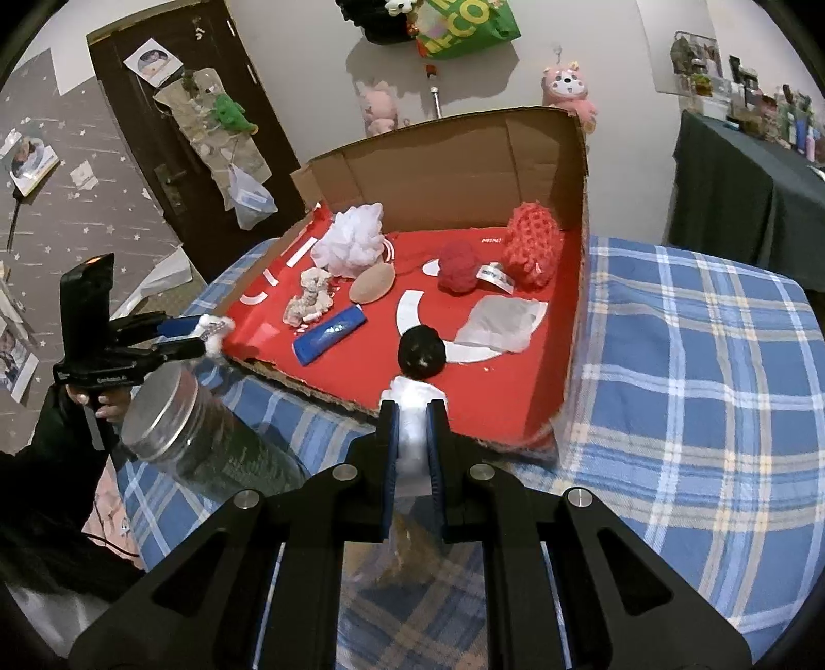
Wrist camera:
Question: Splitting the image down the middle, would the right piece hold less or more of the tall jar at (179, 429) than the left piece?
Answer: less

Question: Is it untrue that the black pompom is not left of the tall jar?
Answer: no

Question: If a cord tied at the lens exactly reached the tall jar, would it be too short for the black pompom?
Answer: yes

